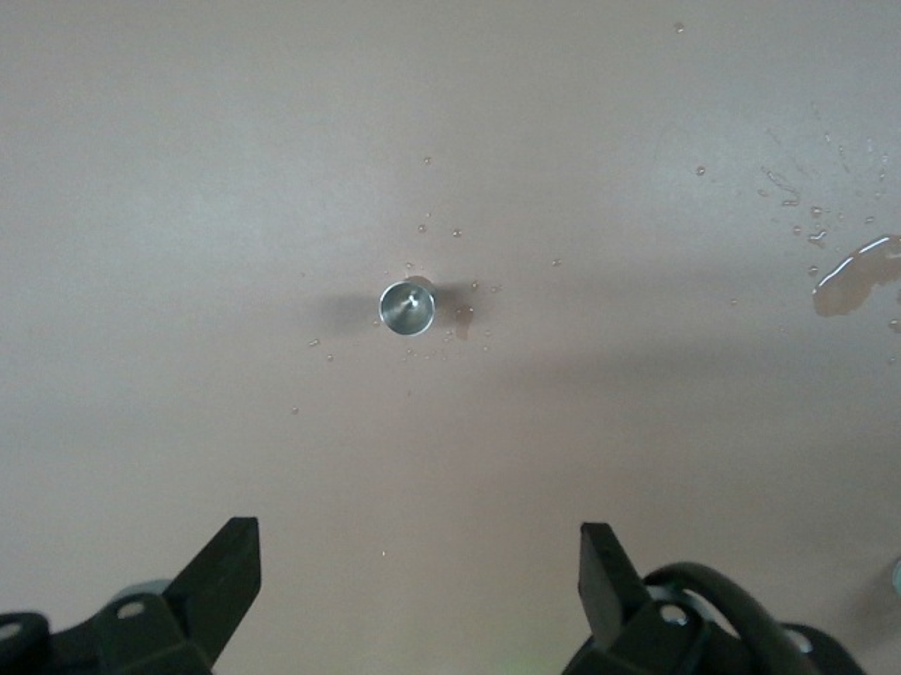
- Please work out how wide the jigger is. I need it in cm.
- Approximately 5.2 cm.
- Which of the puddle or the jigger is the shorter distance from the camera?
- The jigger.
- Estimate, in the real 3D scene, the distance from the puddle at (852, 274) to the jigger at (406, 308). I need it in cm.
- Approximately 49.0 cm.
